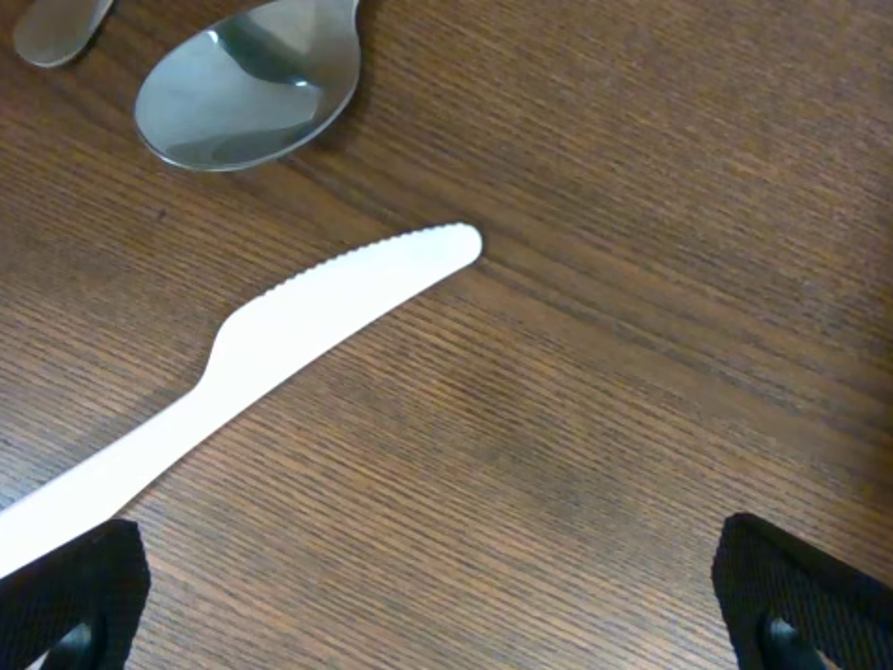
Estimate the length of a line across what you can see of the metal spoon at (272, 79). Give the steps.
Actual size ≈ 5.9 cm
Edges: (140, 128), (358, 49)
Size in pixels = sqrt((358 - 140)^2 + (128 - 49)^2) = 232 px
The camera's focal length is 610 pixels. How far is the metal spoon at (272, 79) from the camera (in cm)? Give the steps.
Depth = focal length * actual size / size in pixels = 610 * 5.9 / 232 = 15.5 cm
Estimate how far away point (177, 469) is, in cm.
16.0
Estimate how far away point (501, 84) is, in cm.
16.6
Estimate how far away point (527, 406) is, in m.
0.16
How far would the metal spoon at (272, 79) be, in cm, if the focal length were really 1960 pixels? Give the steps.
Depth = focal length * actual size / size in pixels = 1960 * 5.9 / 232 = 49.8 cm
